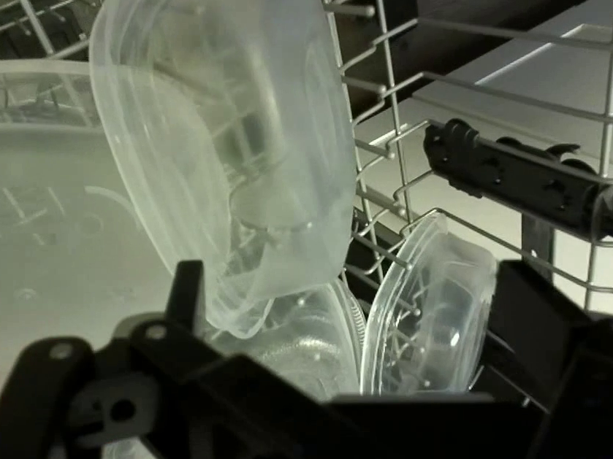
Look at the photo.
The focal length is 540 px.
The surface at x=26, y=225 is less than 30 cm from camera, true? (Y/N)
Y
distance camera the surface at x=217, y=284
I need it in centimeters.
23.1 cm
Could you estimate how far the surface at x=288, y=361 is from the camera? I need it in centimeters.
30.8 cm
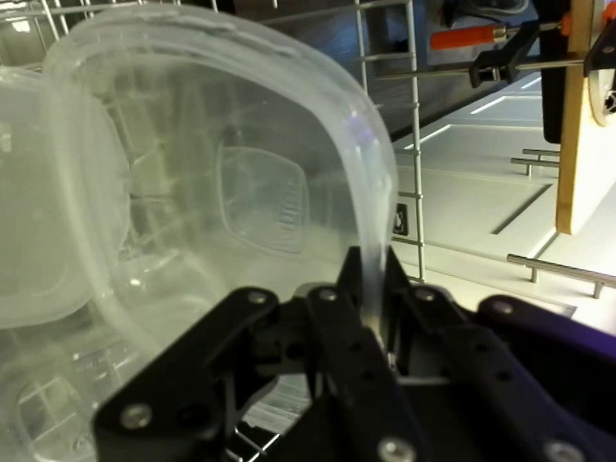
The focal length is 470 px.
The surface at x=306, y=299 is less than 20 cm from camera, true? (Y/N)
Y
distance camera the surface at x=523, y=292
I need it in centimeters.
66.1 cm
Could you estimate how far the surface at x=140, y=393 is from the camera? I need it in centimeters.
8.9 cm
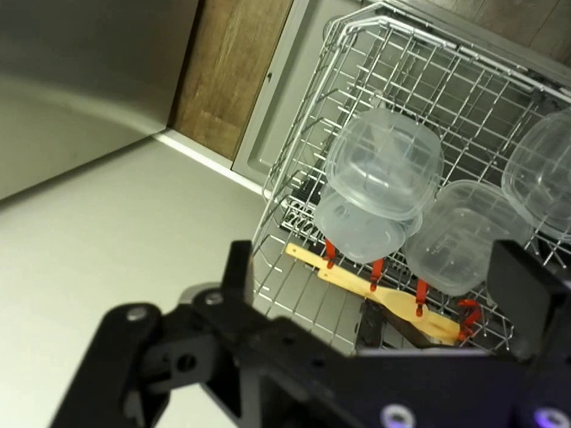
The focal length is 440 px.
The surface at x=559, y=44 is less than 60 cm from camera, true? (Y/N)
N
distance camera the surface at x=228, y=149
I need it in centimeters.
143.7 cm
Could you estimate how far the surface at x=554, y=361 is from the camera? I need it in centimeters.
8.4 cm
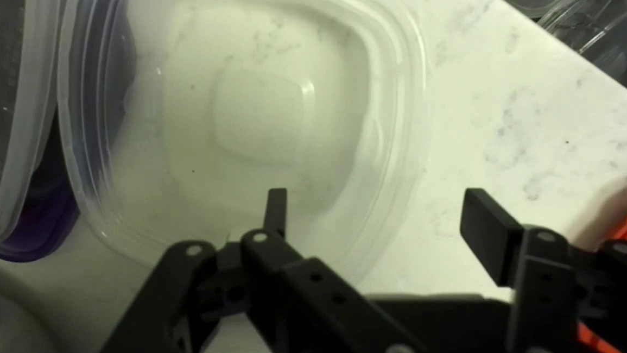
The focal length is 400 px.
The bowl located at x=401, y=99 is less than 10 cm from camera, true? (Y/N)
N
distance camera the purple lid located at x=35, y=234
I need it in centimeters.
26.7 cm
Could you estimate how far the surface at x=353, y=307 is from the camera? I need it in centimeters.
8.5 cm
